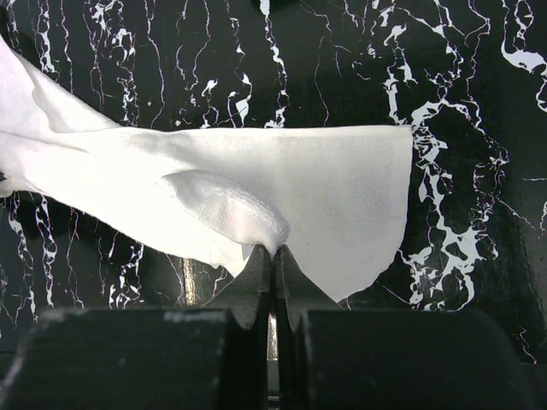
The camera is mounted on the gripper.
Please tell me the depth of the surface at <509, 242> as seen from the camera. -> About 25.8 cm.
Is the surface at <518, 325> set back farther from the camera than the surface at <226, 15>? Reply YES or NO. -> NO.
Order the surface at <220, 100> and the surface at <284, 290> by distance to the camera: which is closest? -> The surface at <284, 290>.
Okay, how far behind the surface at <497, 37> does the surface at <104, 207> sit? -> About 11.8 cm.
How far does the surface at <104, 207> sit from the surface at <284, 290>? -> About 35.6 cm.
